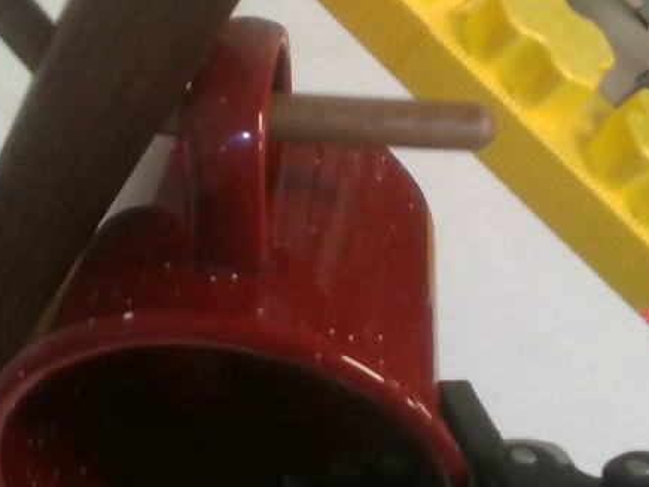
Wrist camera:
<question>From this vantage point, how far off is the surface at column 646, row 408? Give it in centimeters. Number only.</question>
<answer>46.1</answer>
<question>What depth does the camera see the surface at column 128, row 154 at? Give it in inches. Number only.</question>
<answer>6.5</answer>
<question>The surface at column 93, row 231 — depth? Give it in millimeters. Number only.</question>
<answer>181</answer>
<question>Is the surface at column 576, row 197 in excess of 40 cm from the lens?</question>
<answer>yes</answer>
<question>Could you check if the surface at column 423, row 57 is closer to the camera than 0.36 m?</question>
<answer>no</answer>
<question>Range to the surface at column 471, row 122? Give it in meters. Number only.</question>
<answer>0.167</answer>
